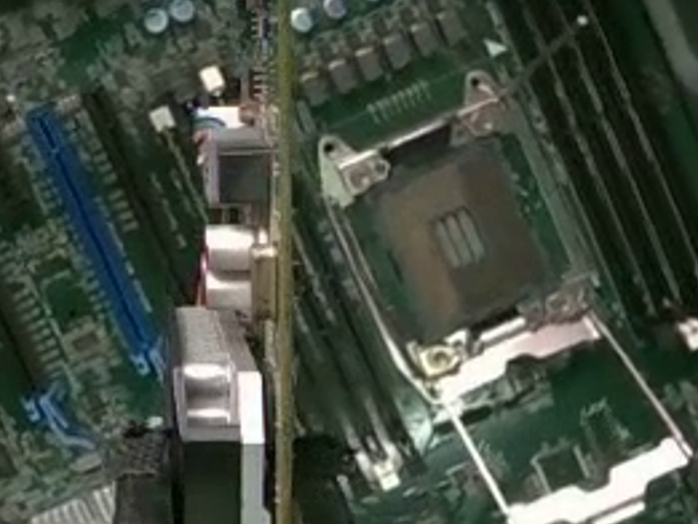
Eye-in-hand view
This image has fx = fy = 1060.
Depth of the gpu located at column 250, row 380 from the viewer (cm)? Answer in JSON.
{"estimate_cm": 13.9}
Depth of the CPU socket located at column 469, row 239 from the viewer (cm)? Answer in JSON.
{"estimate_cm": 38.3}
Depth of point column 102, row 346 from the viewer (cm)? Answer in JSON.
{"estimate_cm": 36.7}
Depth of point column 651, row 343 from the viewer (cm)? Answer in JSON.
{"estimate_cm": 39.5}
